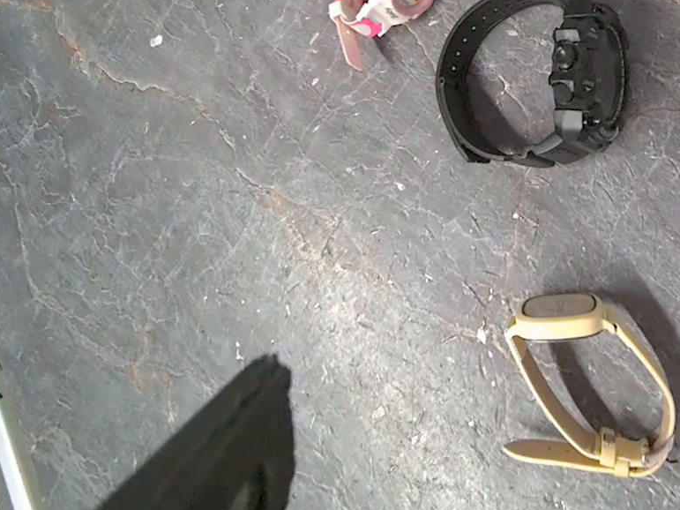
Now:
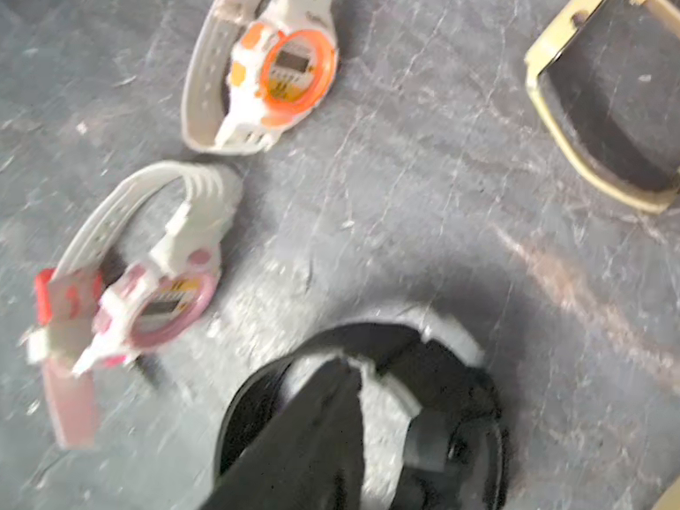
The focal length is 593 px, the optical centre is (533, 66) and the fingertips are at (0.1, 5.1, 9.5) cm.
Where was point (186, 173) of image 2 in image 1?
out of view
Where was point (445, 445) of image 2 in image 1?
[585, 24]
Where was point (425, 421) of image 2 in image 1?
[569, 15]
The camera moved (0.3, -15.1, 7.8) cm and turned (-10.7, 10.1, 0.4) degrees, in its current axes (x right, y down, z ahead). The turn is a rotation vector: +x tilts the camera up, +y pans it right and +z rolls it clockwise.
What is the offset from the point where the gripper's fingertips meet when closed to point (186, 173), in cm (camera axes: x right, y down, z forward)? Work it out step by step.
Same point in image 1: out of view, so can't triangulate
Estimated depth ≈ 18.0 cm
Right of the camera ≈ -10.6 cm
Down from the camera ≈ 3.0 cm
From the fingertips = (right, down, depth) − fingertips = (-10.6, 3.0, 18.0) − (0.1, 5.1, 9.5) = (-10.7, -2.1, 8.5) cm
If I closed now, would that point be between the fingertips? no
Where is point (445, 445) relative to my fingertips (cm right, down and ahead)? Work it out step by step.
Same point in image 1: (585, 24)
Lens distortion: small
Without the rotation = (585, 24) rotated by (10.7, -10.1, -0.4) degrees = (479, -90)
Disparity in y = -90 − 445 = -535 px
Pixels from centre = -90 − 66 = -156 px
Depth = (focal length × move down − pixels from centre × move ahead) ÷ disparity = (593 × (-15.1) − (-156) × 7.8) ÷ (-535) = (-8954.3 − (-1216.8)) ÷ (-535) = -7737.5 ÷ (-535) = 14.5 cm
Right of the camera ≈ -2.1 cm
Down from the camera ≈ 8.7 cm
From the fingertips = (right, down, depth) − fingertips = (-2.1, 8.7, 14.5) − (0.1, 5.1, 9.5) = (-2.2, 3.6, 5.0) cm
If I closed now, would that point be between the fingertips? no
